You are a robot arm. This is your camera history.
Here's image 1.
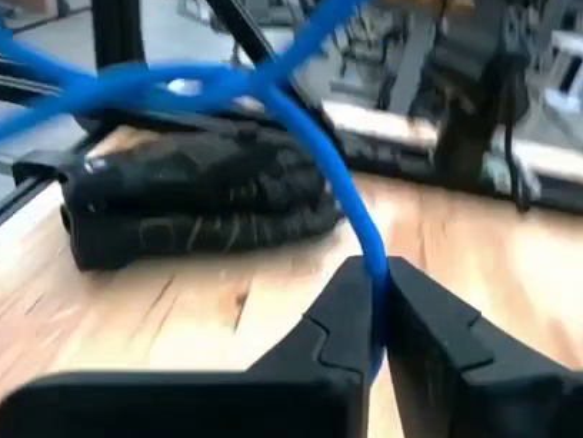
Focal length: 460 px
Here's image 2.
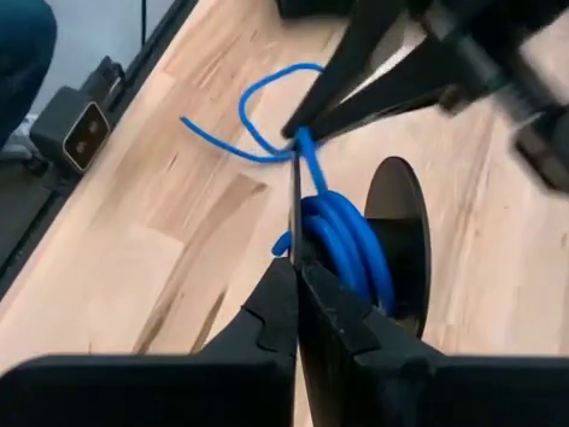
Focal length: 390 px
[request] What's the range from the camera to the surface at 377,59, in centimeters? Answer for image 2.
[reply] 17.5 centimeters
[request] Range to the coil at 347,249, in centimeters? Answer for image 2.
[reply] 11.2 centimeters
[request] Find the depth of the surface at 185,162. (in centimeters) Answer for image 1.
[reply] 34.2 centimeters
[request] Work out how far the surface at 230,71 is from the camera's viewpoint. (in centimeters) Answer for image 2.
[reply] 35.1 centimeters
